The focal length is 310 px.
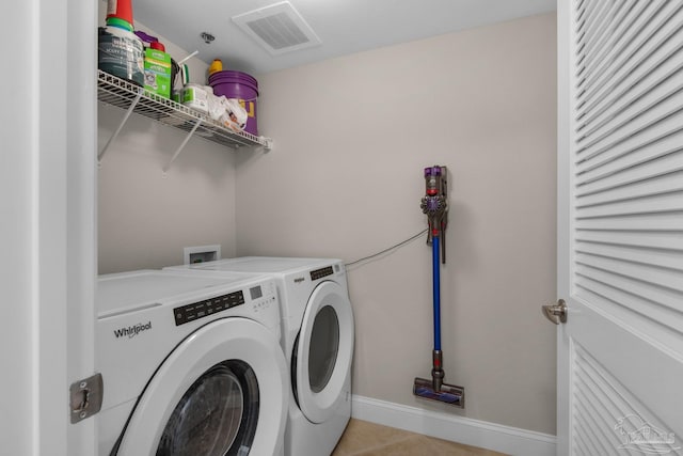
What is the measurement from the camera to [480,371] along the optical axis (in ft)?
5.25

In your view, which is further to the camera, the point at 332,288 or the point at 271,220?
the point at 271,220

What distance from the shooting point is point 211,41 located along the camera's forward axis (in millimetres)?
1668

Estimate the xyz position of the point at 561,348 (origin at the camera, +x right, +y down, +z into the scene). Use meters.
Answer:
(0.65, 0.36, 0.92)

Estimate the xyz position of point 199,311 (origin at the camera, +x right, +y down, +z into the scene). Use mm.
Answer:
(-378, 221, 825)

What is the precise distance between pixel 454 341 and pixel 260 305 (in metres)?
1.10

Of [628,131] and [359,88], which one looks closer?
[628,131]

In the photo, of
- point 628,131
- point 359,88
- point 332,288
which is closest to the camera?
point 628,131

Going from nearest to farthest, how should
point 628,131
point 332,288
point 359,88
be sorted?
point 628,131 → point 332,288 → point 359,88

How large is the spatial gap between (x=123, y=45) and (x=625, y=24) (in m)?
1.48

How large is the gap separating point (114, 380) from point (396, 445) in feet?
4.84

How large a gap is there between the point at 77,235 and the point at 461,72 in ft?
5.82

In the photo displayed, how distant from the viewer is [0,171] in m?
0.35

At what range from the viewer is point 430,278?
1.68 m

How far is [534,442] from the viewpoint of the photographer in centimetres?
149

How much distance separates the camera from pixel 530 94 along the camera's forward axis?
152 cm

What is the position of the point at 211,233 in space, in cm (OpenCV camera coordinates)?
(-81, 3, 194)

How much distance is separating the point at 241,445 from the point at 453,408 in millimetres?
1131

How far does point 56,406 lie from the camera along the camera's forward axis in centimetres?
40

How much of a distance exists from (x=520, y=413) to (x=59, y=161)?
1.96 m

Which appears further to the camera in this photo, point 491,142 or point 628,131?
point 491,142

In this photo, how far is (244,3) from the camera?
1.40 m

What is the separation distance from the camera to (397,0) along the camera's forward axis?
1.42 m
